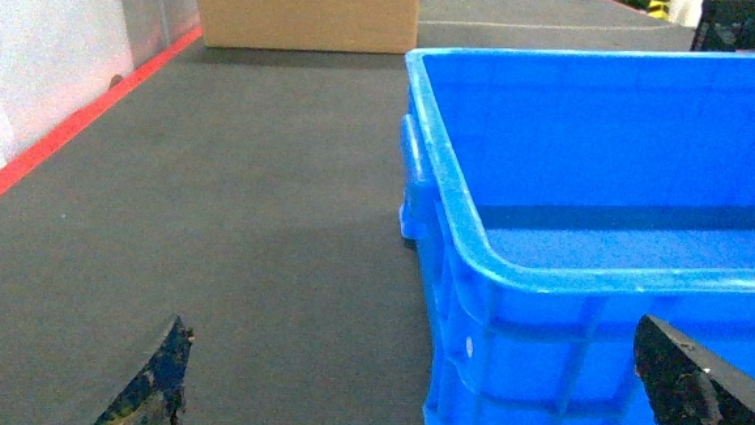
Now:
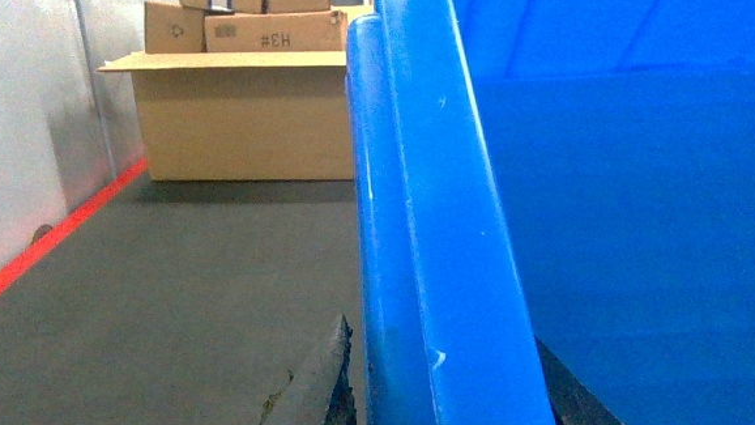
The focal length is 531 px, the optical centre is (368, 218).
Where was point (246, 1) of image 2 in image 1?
out of view
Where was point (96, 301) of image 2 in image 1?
[179, 126]
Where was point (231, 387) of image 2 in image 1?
[306, 180]
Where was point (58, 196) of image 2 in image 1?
[126, 52]
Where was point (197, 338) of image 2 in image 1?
[272, 151]
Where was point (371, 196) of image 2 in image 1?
moved
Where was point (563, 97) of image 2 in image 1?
out of view
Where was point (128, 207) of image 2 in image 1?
[189, 65]
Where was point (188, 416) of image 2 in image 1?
[275, 194]
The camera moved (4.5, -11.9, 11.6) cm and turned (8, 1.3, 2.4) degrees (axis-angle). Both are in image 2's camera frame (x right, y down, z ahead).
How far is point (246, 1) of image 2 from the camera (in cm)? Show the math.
Match in image 1: out of view, so can't triangulate
Estimated depth ≈ 100.8 cm
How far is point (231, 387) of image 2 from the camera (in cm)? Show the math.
Match in image 1: (306, 180)
Lens distortion: small
Without the rotation = (306, 180) rotated by (-8, -1.3, -2.4) degrees = (294, 257)
Shift in y = 257 − 387 = -130 px
Pixels from centre = 257 − 218 = 39 px
Depth = (focal length × move down − pixels from centre × move ahead) ÷ shift = (531 × (-11.9) − 39 × 11.6) ÷ (-130) = (-6318.9 − 452.4) ÷ (-130) = -6771.3 ÷ (-130) = 52.1 cm
